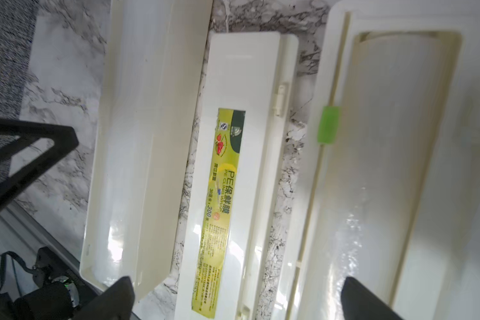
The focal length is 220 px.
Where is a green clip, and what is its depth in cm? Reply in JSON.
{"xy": [327, 124], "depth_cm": 14.0}
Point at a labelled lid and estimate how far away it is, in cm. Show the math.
Location: (228, 199)
Endpoints: (191, 192), (273, 204)
Apparent size = √((273 − 191)² + (204 − 192)²) = 83 px
True size ≈ 8.8 cm
Depth = focal length × true size ÷ apparent size = 220 × 8.8 ÷ 83 = 23.3 cm
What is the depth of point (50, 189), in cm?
38.2
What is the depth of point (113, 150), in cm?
20.8
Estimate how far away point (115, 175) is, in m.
0.213
